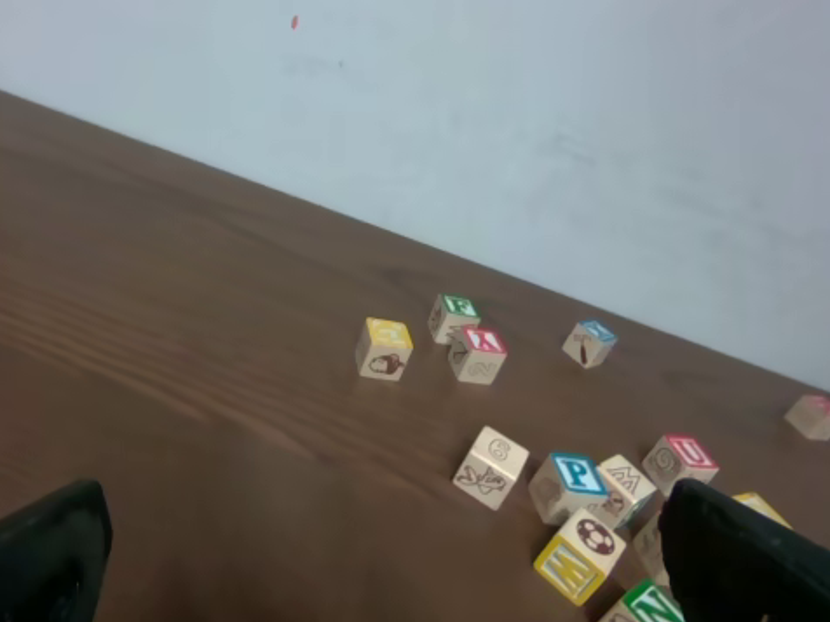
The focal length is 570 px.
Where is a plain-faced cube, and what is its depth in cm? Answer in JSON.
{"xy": [490, 467], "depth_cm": 31.5}
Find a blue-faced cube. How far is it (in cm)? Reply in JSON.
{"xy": [569, 486], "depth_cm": 32.0}
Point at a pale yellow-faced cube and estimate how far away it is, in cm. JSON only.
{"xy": [382, 354], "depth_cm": 38.6}
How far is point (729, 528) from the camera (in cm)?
7.8
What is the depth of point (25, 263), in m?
0.38
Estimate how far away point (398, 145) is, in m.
0.57
